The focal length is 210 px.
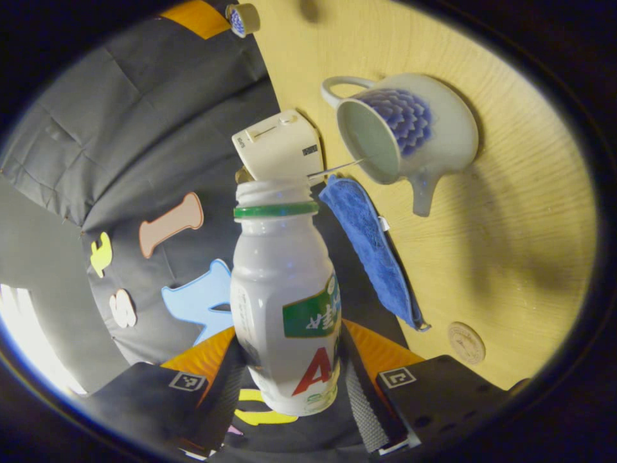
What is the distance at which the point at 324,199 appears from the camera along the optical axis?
55.0 cm

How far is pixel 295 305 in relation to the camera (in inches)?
3.39

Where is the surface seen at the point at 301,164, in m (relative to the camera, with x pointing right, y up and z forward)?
(-0.013, 0.172, 0.441)

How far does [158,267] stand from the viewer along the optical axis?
609 millimetres

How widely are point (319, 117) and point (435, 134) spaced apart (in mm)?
320

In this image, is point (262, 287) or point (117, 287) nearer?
point (262, 287)

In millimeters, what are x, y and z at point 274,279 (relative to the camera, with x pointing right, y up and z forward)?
(-14, -24, 86)

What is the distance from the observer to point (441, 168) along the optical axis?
0.308ft

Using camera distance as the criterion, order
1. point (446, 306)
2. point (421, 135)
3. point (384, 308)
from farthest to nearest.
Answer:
point (384, 308), point (446, 306), point (421, 135)

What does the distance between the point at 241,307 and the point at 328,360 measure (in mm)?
61

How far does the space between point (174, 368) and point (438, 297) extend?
13.15 inches

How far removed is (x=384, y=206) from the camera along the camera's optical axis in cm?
31.2

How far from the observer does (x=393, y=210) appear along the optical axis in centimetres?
29.1

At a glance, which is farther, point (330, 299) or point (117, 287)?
point (117, 287)

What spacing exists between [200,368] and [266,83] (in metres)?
0.738

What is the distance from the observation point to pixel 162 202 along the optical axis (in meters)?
0.659

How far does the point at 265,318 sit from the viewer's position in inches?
3.35

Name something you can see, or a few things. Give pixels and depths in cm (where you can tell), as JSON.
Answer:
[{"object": "white water bottle", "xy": [286, 303]}, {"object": "open white-and-blue teapot", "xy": [414, 128], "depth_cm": 7.8}]
